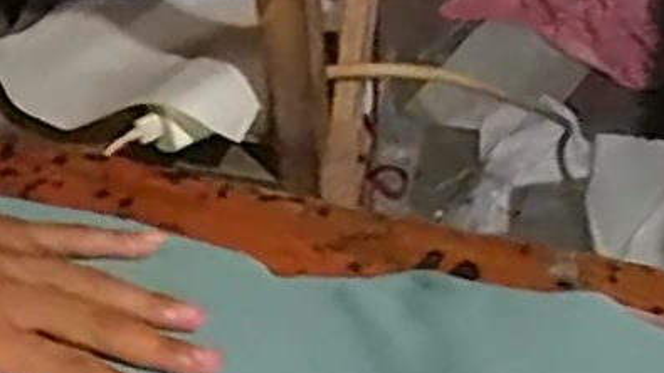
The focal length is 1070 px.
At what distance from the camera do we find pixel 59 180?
56.9 cm

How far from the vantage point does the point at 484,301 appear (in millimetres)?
496

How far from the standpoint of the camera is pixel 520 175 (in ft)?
5.022

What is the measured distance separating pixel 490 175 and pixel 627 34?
0.348 meters

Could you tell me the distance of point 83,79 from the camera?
77.0 cm

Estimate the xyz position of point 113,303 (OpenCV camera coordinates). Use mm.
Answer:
(-99, 53, 483)

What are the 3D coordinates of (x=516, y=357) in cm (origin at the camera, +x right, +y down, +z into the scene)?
(8.2, 7.6, 48.3)

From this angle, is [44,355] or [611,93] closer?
[44,355]

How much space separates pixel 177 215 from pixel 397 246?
4.51 inches

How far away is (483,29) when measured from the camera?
1.844 metres

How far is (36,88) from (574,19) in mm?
1172

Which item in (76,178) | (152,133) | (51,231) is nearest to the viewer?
(51,231)

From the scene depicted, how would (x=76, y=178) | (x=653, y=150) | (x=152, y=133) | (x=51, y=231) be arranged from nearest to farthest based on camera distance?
(x=51, y=231), (x=76, y=178), (x=152, y=133), (x=653, y=150)

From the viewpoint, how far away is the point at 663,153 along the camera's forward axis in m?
1.386

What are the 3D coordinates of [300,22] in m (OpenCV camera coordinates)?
(-0.018, -0.091, 0.596)

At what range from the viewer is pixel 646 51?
1673mm

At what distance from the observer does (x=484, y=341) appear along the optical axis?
1.594 feet

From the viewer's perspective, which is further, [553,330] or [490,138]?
[490,138]

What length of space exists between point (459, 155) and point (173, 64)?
98.8cm

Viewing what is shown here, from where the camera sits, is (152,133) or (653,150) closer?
(152,133)

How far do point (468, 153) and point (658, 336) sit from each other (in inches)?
46.78

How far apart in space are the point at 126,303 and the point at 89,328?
2.1cm

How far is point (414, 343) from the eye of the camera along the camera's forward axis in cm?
48.8
